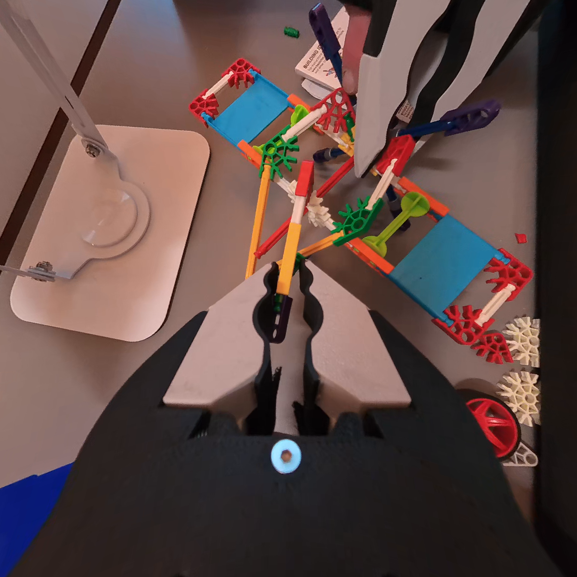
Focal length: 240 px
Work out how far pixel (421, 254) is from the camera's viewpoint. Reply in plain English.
In this image, the depth of pixel (421, 254) is roughly 153 millimeters.

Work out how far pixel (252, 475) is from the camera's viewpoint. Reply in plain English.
In this image, the depth of pixel (252, 475) is roughly 47 millimeters.

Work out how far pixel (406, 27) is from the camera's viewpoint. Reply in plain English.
In this image, the depth of pixel (406, 27) is roughly 107 millimeters.

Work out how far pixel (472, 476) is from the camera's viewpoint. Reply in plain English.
In this image, the depth of pixel (472, 476) is roughly 50 millimeters.

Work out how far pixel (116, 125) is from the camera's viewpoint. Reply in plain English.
In this image, the depth of pixel (116, 125) is roughly 280 millimeters.

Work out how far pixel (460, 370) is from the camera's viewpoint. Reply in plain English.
In this image, the depth of pixel (460, 370) is roughly 193 millimeters.

